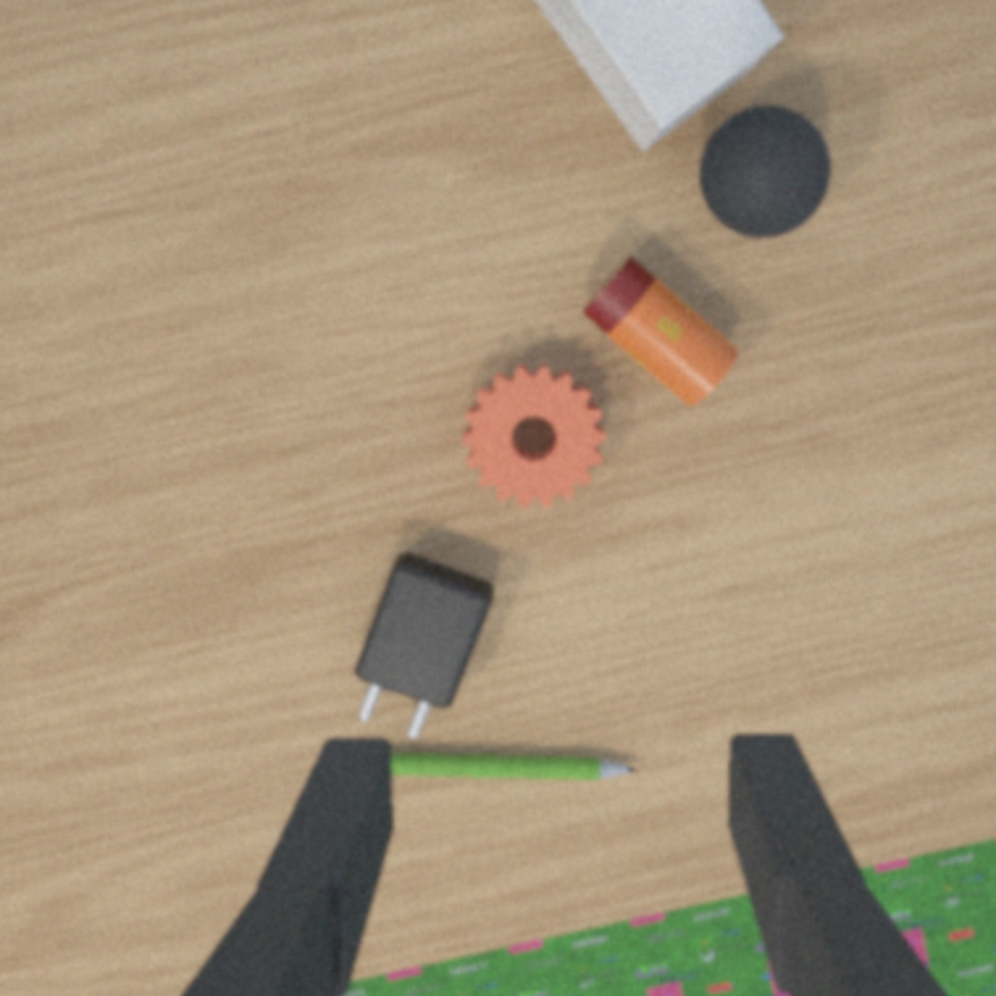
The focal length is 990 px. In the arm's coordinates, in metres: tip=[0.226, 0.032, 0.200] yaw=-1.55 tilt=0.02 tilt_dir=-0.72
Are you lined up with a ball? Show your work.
Ball: pixel (766, 172)
Spot straight below the gripper: (548, 491)
Gap right in the image: about 0.068 m
Gap up in the image: about 0.106 m
Image right, in the arm's axes = (cos(yaw), sin(yaw)) = (cos(-1.55), sin(-1.55)) = (0.021, -1.000)
Image up, in the arm's axes = (-sin(yaw), cos(yaw)) = (1.000, 0.021)
Move = gap right * image right + gap up * image up = 0.068 * (0.021, -1.000) + 0.106 * (1.000, 0.021) = (0.107, -0.066) m
New position = tip + move = (0.226, 0.032) + (0.107, -0.066) = (0.333, -0.034) m
Length of the move = sqrt(0.107^2 + (-0.066)^2) = 0.126 m
Lined up (within 0.02 m)? 0.126 >= 0.02, so no
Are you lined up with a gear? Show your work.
Gear: pixel (524, 463)
Spot straight below the gripper: (548, 491)
Gap right in the image: about -0.008 m
Gap up in the image: about 0.010 m
Image right, in the arm's axes = (cos(yaw), sin(yaw)) = (cos(-1.55), sin(-1.55)) = (0.021, -1.000)
Image up, in the arm's axes = (-sin(yaw), cos(yaw)) = (1.000, 0.021)
Move = gap right * image right + gap up * image up = -0.008 * (0.021, -1.000) + 0.010 * (1.000, 0.021) = (0.010, 0.008) m
New position = tip + move = (0.226, 0.032) + (0.010, 0.008) = (0.236, 0.040) m
Length of the move = sqrt(0.010^2 + 0.008^2) = 0.013 m
Lined up (within 0.02 m)? 0.013 < 0.02, so yes
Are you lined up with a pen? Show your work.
Pen: pixel (505, 766)
Spot straight below the gripper: (548, 491)
Gap right in the image: about -0.017 m
Gap up in the image: about -0.106 m
Image right, in the arm's axes = (cos(yaw), sin(yaw)) = (cos(-1.55), sin(-1.55)) = (0.021, -1.000)
Image up, in the arm's axes = (-sin(yaw), cos(yaw)) = (1.000, 0.021)
Move = gap right * image right + gap up * image up = -0.017 * (0.021, -1.000) + (-0.106) * (1.000, 0.021) = (-0.106, 0.015) m
New position = tip + move = (0.226, 0.032) + (-0.106, 0.015) = (0.120, 0.047) m
Length of the move = sqrt((-0.106)^2 + 0.015^2) = 0.107 m
Lined up (within 0.02 m)? 0.107 >= 0.02, so no
